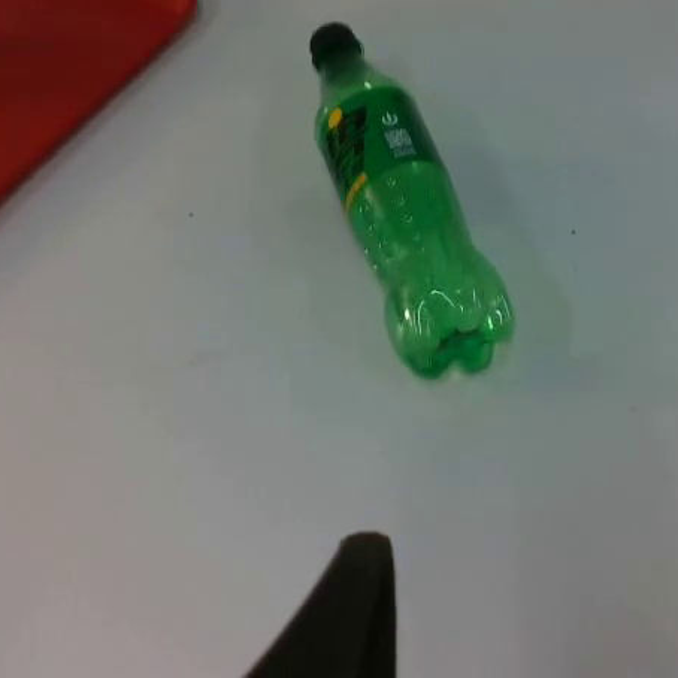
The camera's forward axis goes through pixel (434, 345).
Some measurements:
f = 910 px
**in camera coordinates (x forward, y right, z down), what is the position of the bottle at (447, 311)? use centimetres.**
(42.1, 0.6, -1.6)

